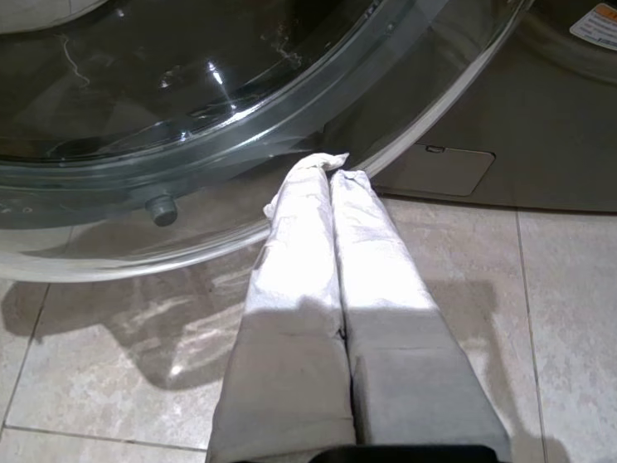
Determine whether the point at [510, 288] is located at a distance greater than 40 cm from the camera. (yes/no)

yes

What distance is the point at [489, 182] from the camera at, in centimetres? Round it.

About 77 cm.

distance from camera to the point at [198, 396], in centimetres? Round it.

I'd estimate 69 cm.

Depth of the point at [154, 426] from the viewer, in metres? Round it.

The point at [154, 426] sits about 0.67 m away.

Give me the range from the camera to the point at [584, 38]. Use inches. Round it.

Depth: 23 in.

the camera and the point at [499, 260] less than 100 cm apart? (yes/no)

yes

